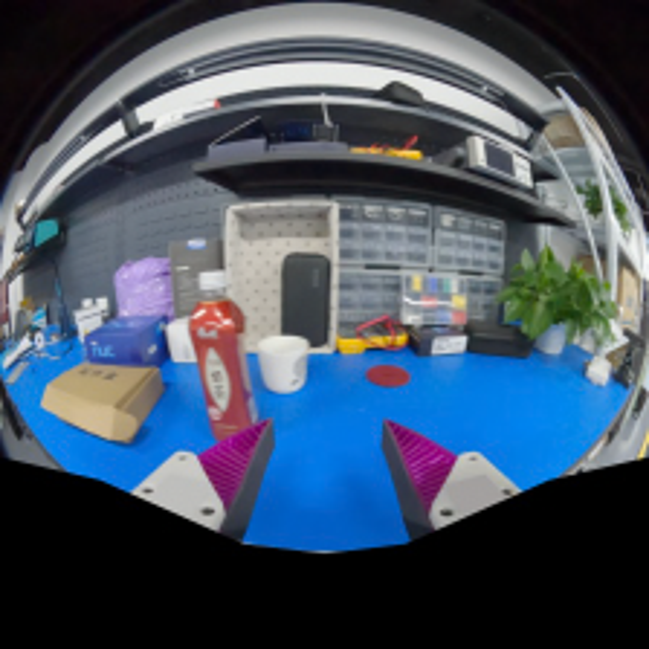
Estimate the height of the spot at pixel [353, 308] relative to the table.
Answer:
Its height is 9.1 centimeters.
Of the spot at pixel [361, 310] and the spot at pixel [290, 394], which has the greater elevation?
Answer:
The spot at pixel [361, 310] is higher.
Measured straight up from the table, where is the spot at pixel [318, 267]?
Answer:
Its height is 20.6 centimeters.
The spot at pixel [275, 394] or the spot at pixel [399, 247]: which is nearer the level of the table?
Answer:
The spot at pixel [275, 394] is lower.
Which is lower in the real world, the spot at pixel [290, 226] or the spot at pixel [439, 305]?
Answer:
The spot at pixel [439, 305] is lower.
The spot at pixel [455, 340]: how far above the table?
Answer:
Its height is 3.9 centimeters.
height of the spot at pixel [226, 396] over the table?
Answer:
Its height is 8.3 centimeters.
